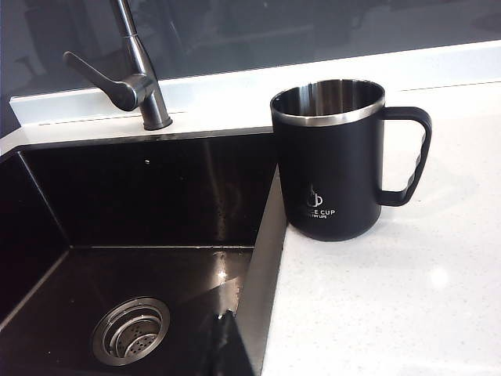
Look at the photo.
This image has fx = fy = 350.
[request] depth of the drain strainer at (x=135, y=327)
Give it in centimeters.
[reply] 45.6 cm.
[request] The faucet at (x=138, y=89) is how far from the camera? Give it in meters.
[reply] 0.524 m.
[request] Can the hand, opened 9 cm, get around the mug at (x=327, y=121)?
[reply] No.
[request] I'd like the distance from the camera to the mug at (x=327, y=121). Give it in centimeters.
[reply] 23.9 cm.
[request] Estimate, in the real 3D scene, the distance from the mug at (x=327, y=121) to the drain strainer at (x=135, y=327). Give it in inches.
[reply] 14.6 in.
